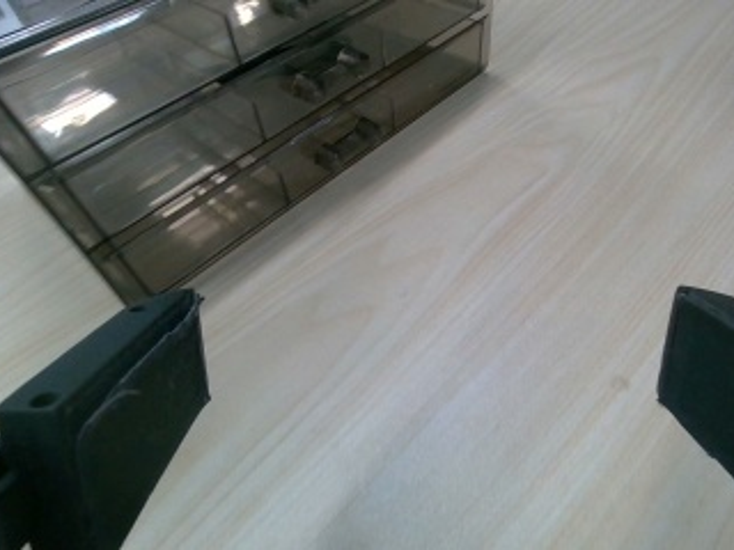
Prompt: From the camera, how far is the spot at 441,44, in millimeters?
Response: 250 mm.

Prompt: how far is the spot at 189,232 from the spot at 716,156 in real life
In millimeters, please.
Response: 241 mm.

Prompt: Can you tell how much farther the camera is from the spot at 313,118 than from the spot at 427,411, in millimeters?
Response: 49 mm.

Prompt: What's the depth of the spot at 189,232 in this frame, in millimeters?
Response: 200 mm.

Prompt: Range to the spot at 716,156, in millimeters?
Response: 228 mm.

